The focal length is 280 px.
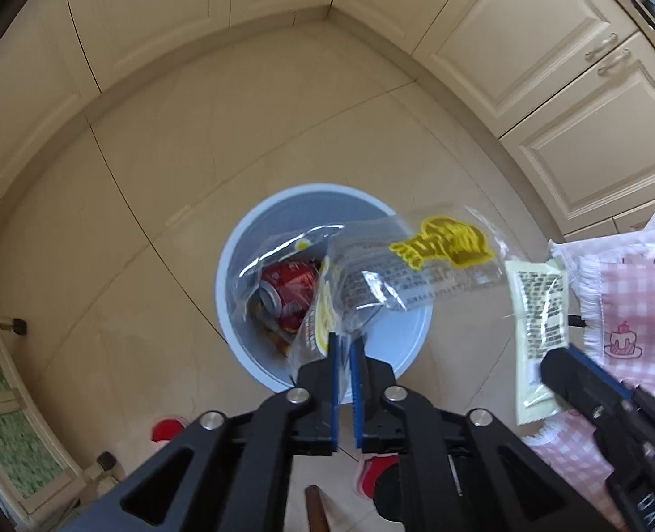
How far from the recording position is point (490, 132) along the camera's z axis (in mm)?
711

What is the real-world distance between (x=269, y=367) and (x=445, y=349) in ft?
1.485

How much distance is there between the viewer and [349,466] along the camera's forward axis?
1.561ft

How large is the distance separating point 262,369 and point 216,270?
12.11 inches

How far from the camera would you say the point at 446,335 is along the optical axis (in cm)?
59.3

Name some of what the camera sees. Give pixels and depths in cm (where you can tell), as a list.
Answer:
- clear plastic wrapper [410,266]
- crushed red can [290,285]: 42.8 cm

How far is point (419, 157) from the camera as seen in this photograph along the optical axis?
0.695 metres

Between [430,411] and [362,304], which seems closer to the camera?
[430,411]

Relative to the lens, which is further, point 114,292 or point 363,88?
point 363,88

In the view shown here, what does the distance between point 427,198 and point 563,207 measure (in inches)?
20.14

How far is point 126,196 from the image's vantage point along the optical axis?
19.34 inches

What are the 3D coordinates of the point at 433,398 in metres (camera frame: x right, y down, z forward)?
(0.242, 0.306, 0.550)

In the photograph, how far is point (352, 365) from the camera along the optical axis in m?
0.096

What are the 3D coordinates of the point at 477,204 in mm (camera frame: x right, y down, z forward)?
(440, -185, 712)

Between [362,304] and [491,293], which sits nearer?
[362,304]

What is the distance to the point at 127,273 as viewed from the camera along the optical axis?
0.462 meters

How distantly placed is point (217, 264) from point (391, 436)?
510 millimetres

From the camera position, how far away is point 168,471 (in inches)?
1.78
